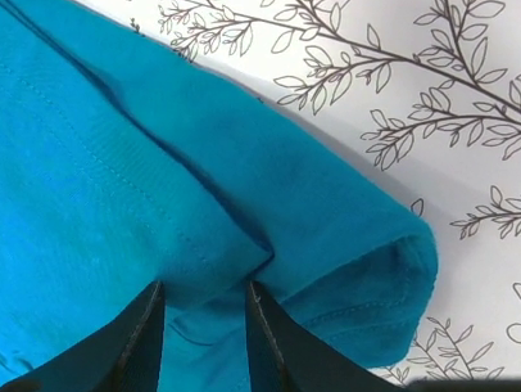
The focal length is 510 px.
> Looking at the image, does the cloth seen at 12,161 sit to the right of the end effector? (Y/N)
N
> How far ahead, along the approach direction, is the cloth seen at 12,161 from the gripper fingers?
That'd be 3.7cm.
